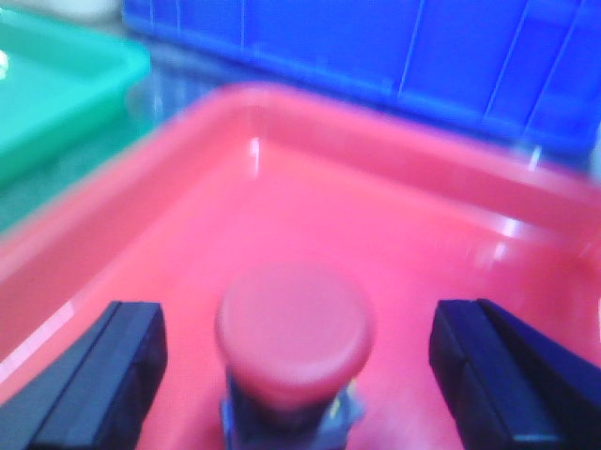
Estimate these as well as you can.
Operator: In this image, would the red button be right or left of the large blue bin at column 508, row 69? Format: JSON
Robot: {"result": "left"}
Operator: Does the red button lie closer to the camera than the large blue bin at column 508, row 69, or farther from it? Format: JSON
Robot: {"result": "closer"}
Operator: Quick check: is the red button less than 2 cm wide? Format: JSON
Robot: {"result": false}
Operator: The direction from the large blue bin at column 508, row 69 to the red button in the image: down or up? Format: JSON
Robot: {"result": "down"}
